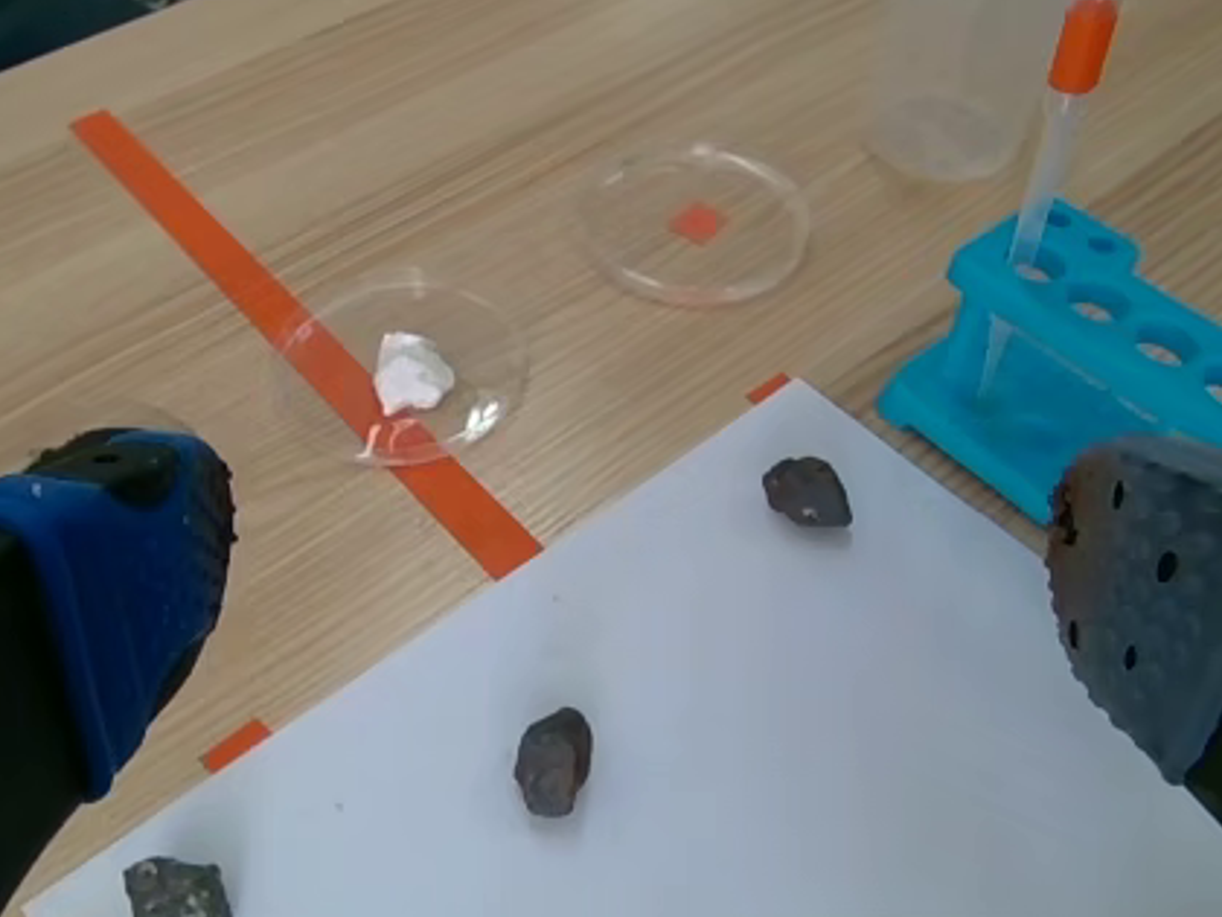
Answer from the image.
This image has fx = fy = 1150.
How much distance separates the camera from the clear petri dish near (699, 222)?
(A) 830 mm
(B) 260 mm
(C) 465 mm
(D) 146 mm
C
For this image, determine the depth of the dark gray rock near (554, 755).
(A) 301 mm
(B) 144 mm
A
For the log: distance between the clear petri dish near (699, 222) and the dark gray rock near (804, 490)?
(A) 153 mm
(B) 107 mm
A
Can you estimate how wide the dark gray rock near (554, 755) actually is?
19 mm.
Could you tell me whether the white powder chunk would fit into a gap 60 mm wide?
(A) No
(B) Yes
B
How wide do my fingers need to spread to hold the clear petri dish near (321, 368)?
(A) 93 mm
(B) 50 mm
A
